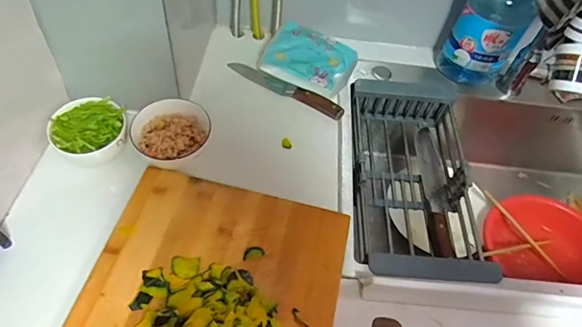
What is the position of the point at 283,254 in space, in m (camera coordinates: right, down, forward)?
(-0.009, 0.121, 0.565)

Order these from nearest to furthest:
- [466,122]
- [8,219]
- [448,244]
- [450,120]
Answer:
[8,219]
[448,244]
[450,120]
[466,122]

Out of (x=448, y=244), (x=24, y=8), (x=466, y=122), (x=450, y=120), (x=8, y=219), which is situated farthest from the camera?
(x=466, y=122)

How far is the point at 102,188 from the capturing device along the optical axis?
2.325 ft

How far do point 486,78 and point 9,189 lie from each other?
0.822 metres

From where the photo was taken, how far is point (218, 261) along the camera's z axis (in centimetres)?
55.6

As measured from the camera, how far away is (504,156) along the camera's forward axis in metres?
1.007

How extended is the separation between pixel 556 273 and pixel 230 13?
793 millimetres

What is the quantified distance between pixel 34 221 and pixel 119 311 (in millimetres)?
231

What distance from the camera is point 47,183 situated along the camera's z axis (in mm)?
656

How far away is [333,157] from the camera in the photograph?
2.289ft

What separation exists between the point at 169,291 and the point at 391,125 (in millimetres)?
542

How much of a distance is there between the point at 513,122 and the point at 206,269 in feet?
2.352

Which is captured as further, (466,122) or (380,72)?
(466,122)

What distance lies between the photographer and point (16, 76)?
21.53 inches

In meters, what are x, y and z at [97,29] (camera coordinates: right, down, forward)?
(-0.317, -0.219, 0.700)

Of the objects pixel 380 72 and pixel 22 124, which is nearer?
pixel 22 124

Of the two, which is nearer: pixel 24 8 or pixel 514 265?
pixel 24 8

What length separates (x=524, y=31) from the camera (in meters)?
0.689

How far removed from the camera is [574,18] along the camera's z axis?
522mm

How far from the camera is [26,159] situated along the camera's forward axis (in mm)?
603

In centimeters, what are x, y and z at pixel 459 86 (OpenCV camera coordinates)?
(32.9, -15.0, 83.6)

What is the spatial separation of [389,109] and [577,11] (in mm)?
374
